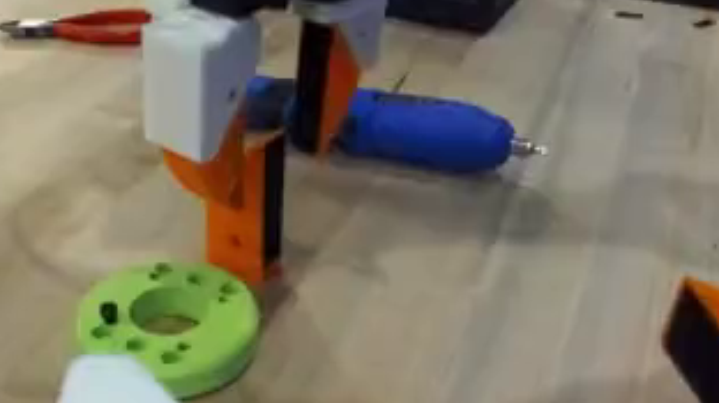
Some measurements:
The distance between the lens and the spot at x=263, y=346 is 41.7 cm.
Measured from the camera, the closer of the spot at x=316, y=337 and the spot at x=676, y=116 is the spot at x=316, y=337.
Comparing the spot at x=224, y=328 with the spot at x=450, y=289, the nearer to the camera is the spot at x=224, y=328.
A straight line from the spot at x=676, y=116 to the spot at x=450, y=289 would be 31.2 cm long.
